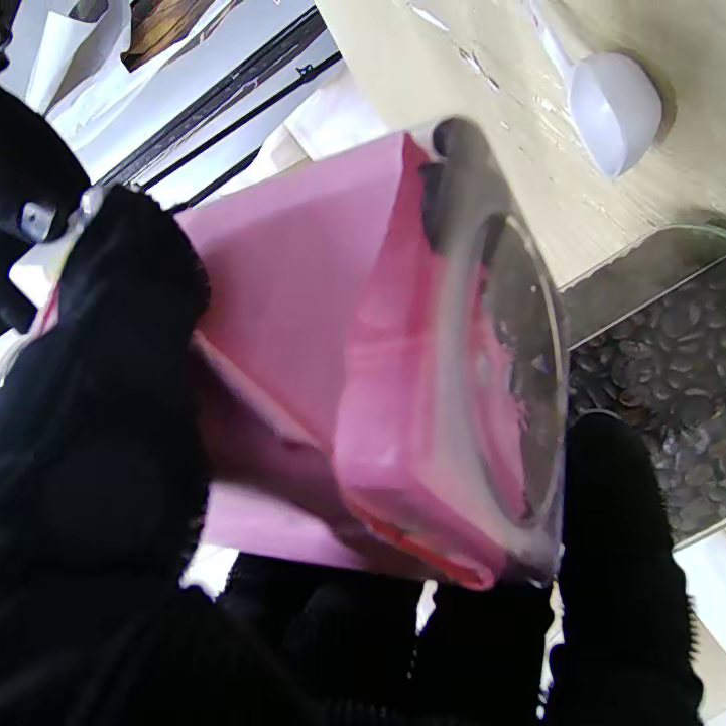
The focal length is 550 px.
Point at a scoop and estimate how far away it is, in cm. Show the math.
Pixel: (616, 104)
Edge pixels: (567, 91), (634, 60)
Size in pixels = sqrt((634 - 567)^2 + (91 - 60)^2) = 74 px
Real size: about 2.9 cm
Depth = focal length * real size / size in pixels = 550 * 2.9 / 74 = 21.6 cm
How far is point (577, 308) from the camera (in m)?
0.234
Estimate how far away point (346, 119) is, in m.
1.029
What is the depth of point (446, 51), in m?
0.428
